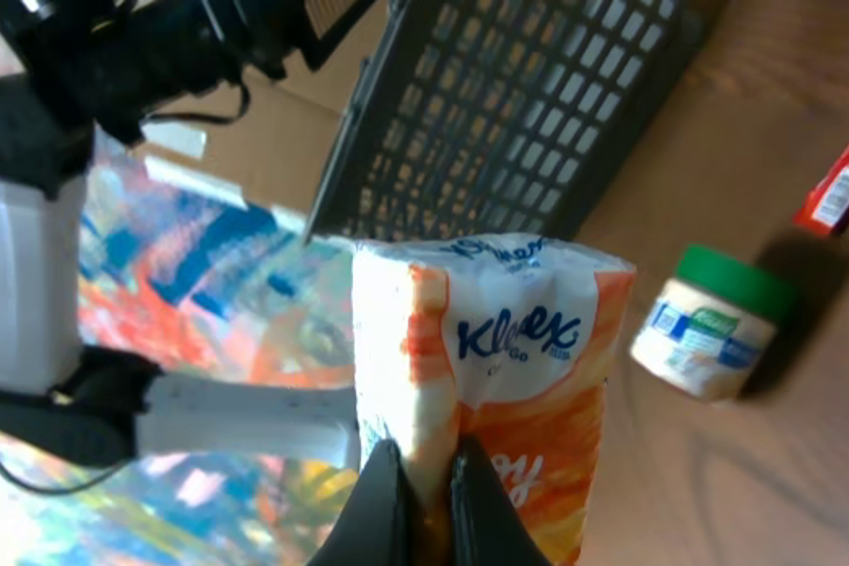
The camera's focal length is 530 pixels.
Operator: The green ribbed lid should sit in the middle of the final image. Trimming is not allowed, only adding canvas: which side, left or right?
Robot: right
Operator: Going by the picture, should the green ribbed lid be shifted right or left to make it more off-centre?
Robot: right
